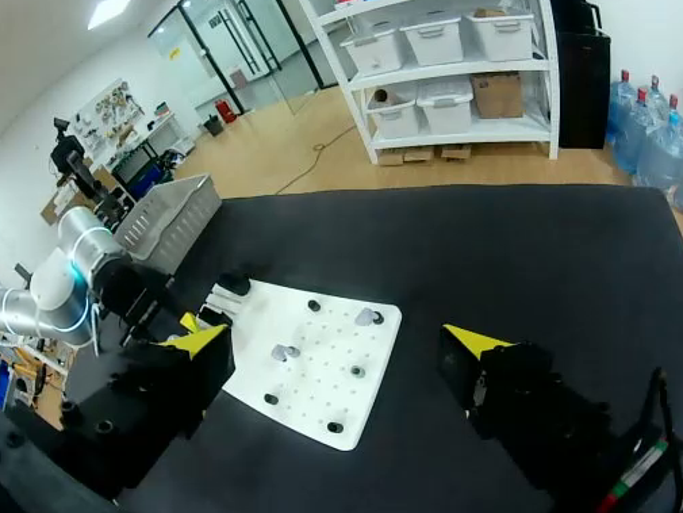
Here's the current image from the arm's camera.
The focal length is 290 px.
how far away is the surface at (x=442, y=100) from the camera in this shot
125.0 cm

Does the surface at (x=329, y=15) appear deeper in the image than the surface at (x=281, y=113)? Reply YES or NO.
NO

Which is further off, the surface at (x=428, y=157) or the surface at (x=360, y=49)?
the surface at (x=428, y=157)

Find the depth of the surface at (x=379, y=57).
118.3 cm

